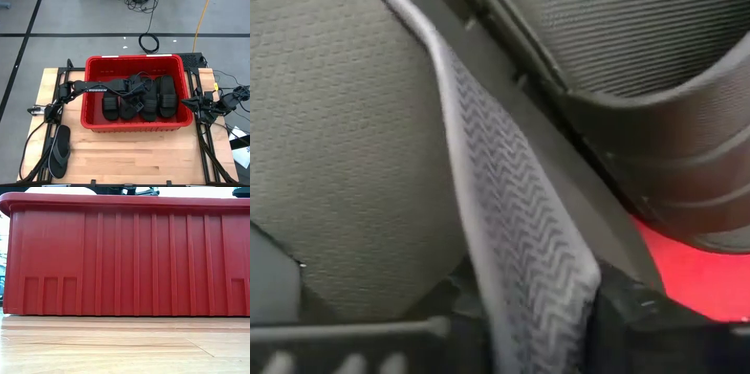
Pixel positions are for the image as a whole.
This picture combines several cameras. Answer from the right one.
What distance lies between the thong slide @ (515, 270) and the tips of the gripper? approximately 0.042 meters
